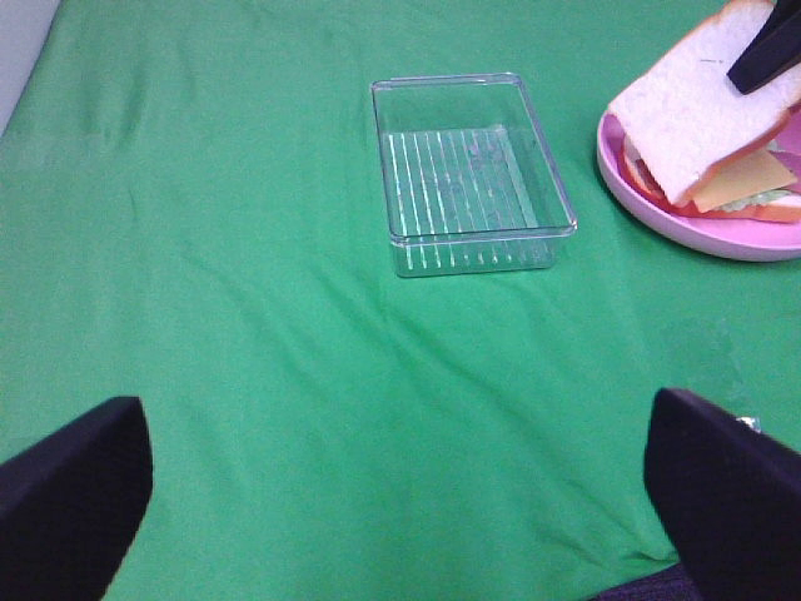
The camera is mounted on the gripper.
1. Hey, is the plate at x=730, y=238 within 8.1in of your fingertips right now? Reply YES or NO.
NO
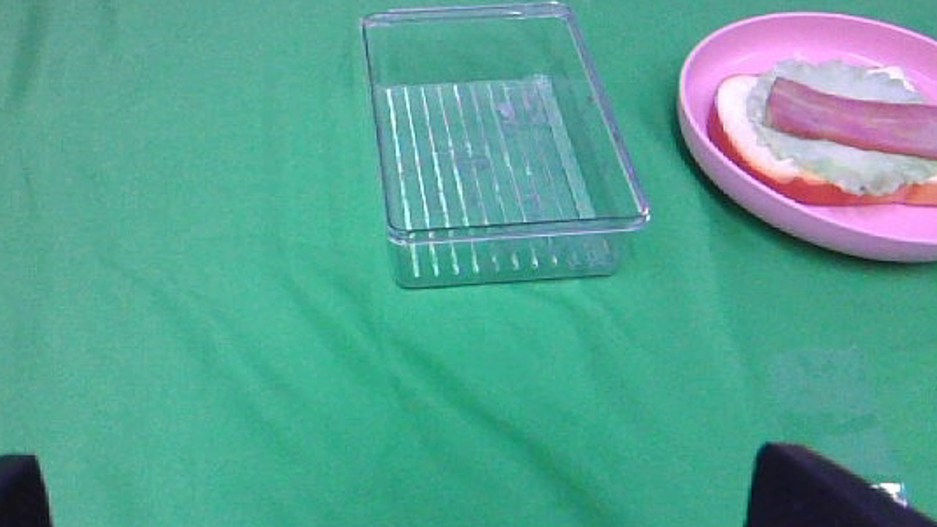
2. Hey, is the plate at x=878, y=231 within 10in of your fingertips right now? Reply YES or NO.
NO
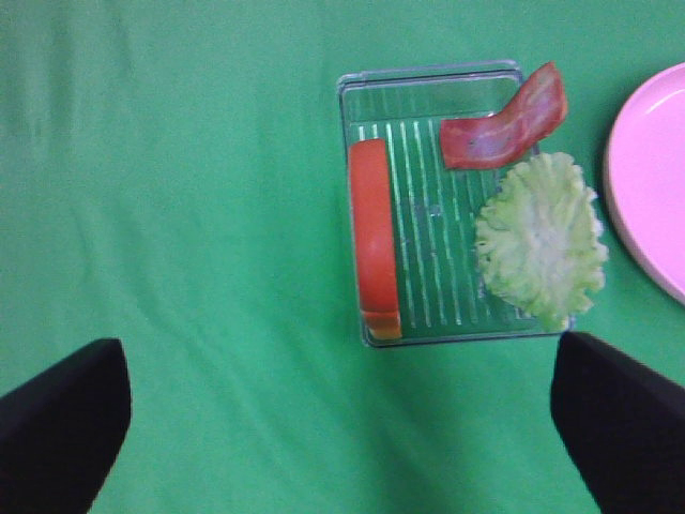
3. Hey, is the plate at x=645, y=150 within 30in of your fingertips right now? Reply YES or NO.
YES
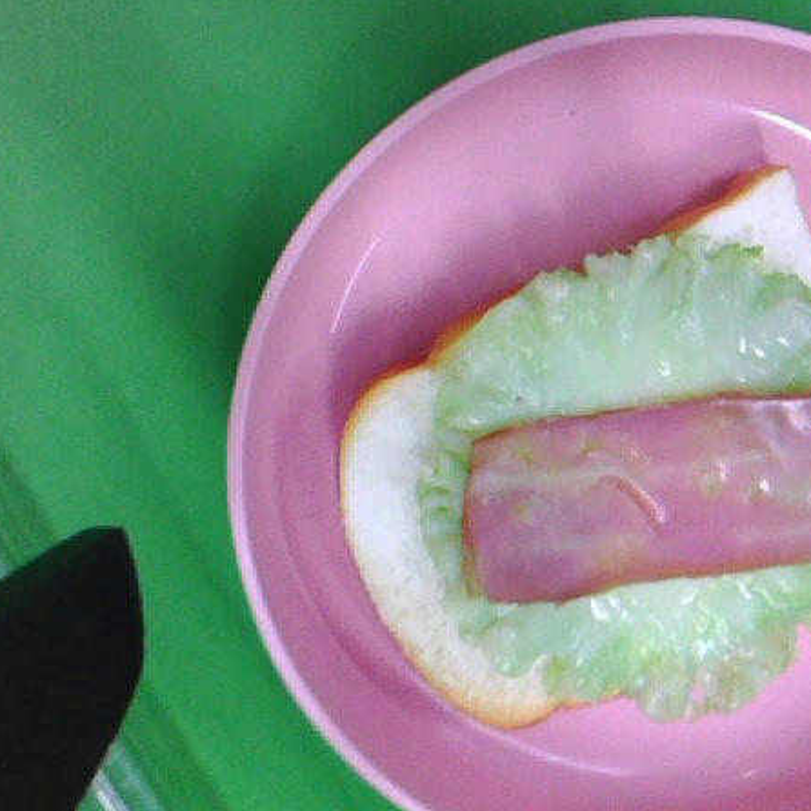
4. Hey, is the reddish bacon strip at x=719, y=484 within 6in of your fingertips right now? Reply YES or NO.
YES
